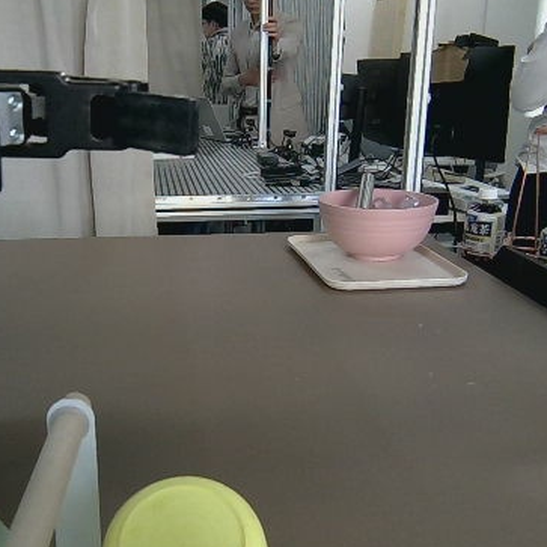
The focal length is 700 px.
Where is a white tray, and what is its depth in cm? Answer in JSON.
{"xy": [421, 268], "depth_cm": 110.7}
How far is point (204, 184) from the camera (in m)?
2.201
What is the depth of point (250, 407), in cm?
67.1
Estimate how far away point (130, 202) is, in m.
1.913
